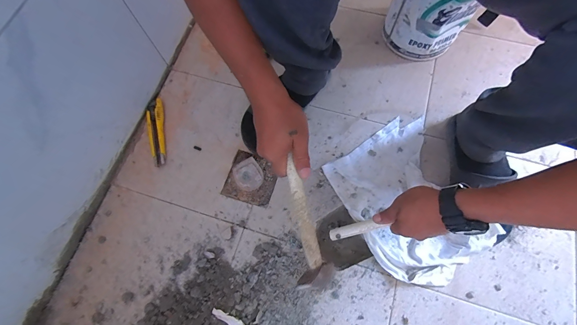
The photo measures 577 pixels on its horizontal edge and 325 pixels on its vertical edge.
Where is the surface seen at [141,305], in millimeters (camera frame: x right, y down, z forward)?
(-271, 263, 500)

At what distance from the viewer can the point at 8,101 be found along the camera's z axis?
1.158 ft

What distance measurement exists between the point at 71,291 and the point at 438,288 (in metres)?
0.689

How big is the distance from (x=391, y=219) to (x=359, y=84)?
1.081 ft

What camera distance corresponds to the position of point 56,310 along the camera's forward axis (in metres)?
0.512

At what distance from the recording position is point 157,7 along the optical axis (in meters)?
0.543

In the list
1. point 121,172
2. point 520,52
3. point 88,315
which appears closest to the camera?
point 88,315

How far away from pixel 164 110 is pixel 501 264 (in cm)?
75.3

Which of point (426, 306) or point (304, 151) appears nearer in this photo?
point (304, 151)

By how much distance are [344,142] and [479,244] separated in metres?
0.307

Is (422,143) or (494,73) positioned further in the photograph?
(494,73)

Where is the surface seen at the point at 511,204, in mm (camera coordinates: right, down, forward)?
(261, 49, 317)

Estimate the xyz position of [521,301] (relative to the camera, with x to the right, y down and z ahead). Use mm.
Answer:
(413, 246, 480)

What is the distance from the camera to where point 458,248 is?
49.0 cm

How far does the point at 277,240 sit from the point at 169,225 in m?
0.219

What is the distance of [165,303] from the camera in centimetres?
49.8

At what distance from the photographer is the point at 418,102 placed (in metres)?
0.611

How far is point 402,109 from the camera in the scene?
0.603 metres

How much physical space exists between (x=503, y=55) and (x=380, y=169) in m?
0.435

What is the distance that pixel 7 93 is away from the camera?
350 mm

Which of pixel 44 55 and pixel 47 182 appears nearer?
pixel 44 55

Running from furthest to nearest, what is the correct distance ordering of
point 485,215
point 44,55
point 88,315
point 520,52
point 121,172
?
point 520,52 → point 121,172 → point 88,315 → point 44,55 → point 485,215

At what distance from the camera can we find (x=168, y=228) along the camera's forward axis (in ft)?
1.787
